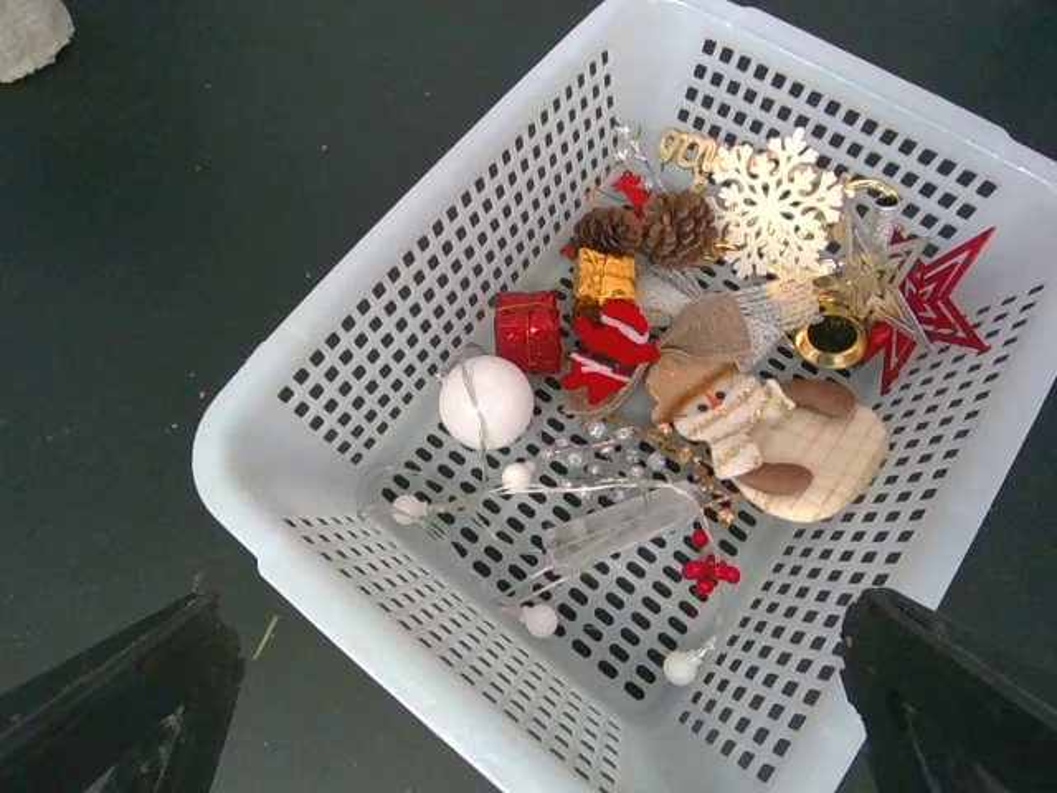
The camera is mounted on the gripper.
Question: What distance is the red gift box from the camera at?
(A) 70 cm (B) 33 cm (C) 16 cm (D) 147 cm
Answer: B

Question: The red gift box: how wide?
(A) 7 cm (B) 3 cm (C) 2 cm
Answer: B

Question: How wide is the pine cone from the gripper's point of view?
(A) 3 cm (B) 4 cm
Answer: B

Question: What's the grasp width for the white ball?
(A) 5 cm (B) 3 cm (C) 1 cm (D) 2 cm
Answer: A

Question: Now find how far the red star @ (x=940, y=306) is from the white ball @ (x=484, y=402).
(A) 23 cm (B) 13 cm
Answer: A

